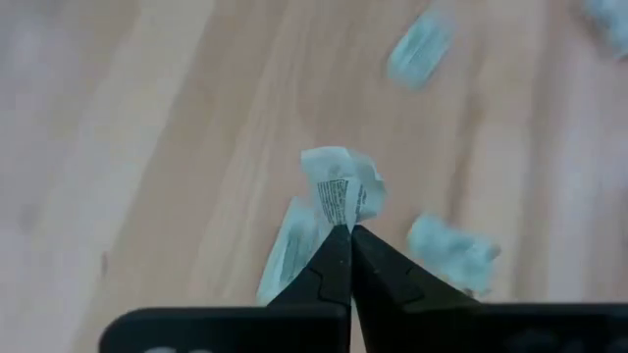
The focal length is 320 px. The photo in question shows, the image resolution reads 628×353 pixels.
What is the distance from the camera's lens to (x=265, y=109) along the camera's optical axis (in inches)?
8.03

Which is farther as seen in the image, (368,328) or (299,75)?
(299,75)

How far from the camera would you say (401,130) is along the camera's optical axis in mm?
209

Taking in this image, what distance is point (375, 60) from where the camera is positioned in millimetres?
220

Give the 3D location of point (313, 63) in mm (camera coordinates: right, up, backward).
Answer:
(-2, 79, -215)

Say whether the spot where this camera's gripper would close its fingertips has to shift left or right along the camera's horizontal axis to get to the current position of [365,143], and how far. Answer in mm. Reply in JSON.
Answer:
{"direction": "right", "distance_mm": 21}

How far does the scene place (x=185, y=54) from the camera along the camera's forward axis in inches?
8.19

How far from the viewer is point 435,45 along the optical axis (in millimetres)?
223

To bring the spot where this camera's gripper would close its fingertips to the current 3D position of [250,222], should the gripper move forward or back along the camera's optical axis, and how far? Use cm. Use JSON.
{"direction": "forward", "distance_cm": 7.7}

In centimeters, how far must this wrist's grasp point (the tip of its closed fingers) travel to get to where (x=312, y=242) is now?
8.0

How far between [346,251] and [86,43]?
0.737 feet

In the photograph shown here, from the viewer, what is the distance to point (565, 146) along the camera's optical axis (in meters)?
0.217

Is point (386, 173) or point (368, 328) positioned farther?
point (386, 173)

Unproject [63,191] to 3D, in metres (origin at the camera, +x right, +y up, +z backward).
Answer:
(-0.146, -0.007, -0.181)

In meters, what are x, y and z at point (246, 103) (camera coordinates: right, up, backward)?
(-0.045, 0.049, -0.204)

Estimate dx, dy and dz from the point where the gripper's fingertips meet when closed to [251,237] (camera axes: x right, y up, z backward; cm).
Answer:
(-4.8, -1.5, -7.5)

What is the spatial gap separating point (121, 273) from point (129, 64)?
0.427ft

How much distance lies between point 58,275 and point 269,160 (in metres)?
0.131

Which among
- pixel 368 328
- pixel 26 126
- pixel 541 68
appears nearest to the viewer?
pixel 368 328

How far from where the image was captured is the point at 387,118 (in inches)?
8.27

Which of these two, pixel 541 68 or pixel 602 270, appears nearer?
pixel 602 270

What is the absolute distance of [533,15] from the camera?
0.790 ft

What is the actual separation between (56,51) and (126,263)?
0.144 m

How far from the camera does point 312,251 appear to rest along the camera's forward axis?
0.186 meters

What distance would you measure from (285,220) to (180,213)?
6.1cm

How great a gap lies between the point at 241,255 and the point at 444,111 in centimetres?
16.1

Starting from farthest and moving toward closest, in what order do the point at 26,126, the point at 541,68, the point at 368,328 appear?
the point at 541,68
the point at 26,126
the point at 368,328
